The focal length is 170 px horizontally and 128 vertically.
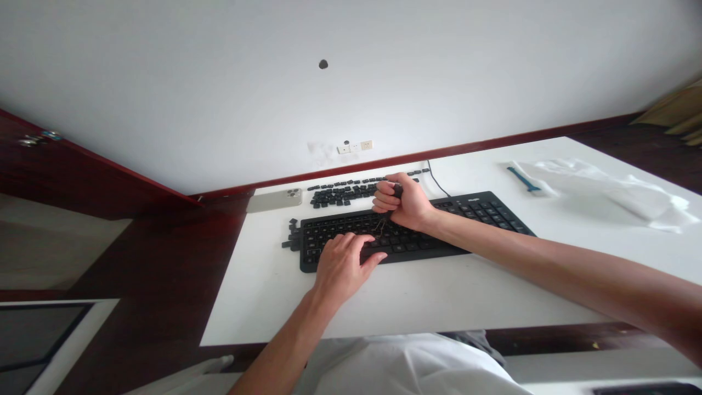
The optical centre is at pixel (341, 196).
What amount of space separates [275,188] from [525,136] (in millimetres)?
1797

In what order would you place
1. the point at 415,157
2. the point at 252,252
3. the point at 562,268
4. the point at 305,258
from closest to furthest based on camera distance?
the point at 562,268
the point at 305,258
the point at 252,252
the point at 415,157

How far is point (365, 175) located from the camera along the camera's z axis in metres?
0.492

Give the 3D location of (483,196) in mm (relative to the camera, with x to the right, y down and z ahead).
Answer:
(296, -1, 354)

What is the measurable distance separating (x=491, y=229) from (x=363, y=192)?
0.266 m

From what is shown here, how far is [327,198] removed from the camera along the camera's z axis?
0.454 metres

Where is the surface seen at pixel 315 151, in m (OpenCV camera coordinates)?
(-0.204, -0.458, 1.294)

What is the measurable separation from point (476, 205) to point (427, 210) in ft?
0.547

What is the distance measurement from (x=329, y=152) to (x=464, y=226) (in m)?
1.239

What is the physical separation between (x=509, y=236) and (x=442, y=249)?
0.103m

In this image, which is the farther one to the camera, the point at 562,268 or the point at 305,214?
the point at 305,214

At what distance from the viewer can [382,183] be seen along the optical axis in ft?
1.001

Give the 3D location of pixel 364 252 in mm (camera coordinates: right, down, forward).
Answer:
(44, 142, 329)

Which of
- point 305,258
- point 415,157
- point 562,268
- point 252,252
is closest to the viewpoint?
point 562,268

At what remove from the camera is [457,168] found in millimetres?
432

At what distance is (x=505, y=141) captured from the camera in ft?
4.086

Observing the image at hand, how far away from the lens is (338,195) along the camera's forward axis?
45.2 centimetres

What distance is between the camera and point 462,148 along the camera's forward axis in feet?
4.240

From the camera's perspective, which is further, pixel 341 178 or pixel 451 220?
pixel 341 178

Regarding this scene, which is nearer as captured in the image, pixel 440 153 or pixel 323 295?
pixel 323 295

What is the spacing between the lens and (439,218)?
0.823ft

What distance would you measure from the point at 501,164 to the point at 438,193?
0.642ft

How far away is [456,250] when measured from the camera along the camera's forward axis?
11.75 inches
